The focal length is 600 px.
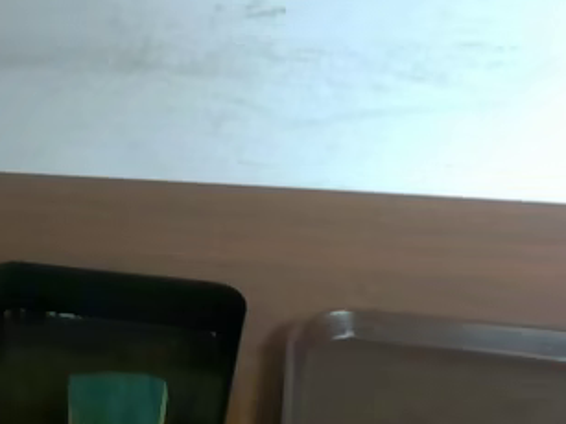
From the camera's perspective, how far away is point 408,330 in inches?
16.42

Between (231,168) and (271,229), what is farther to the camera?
(231,168)

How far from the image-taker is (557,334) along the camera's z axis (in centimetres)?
41.9

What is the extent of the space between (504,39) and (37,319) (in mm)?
462

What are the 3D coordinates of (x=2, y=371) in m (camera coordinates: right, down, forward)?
(-0.177, 0.101, 0.349)

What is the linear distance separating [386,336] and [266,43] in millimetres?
305

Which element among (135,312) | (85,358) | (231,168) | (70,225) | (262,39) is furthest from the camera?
(231,168)

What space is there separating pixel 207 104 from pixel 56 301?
280mm

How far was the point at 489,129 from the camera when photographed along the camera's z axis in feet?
2.016

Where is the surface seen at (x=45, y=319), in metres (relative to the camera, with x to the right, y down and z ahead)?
(-0.168, 0.076, 0.399)

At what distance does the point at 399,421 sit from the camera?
35.0 centimetres

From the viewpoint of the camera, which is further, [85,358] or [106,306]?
[106,306]

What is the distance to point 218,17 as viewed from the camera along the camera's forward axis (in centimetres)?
57.1

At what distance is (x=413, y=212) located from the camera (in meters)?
0.603

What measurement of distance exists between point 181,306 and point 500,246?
30.0 cm

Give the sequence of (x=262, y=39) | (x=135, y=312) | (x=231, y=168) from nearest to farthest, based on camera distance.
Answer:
(x=135, y=312) → (x=262, y=39) → (x=231, y=168)

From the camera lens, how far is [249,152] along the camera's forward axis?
62.8 centimetres

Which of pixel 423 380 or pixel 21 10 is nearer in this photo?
pixel 423 380

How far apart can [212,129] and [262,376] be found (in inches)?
12.37

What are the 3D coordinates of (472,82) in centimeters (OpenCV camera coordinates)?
(16.8, -11.6, 59.5)

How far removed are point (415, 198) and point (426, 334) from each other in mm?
240

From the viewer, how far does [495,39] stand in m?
0.578

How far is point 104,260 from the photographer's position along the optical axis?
0.488 meters
